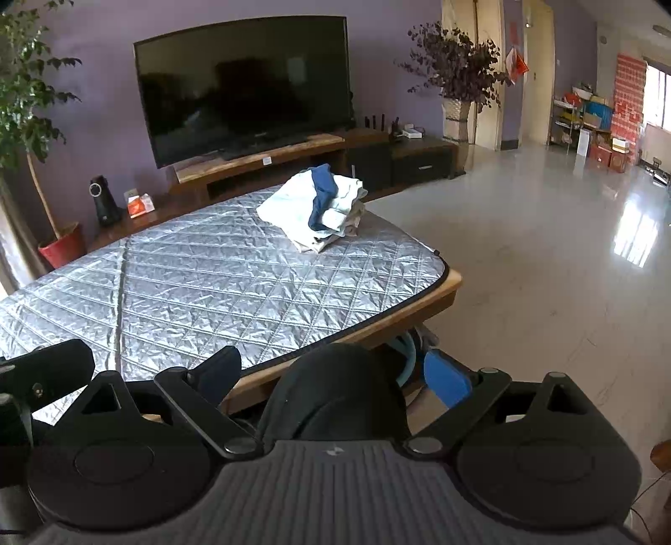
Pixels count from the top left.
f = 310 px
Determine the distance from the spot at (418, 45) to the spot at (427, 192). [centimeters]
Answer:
109.7
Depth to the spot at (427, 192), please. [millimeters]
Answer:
1905
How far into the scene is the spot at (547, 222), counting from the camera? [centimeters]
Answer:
158.1
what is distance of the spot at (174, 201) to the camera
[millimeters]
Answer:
1352
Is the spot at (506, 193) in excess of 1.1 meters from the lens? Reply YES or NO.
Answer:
YES.
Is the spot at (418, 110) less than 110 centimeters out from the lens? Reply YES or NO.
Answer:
NO.
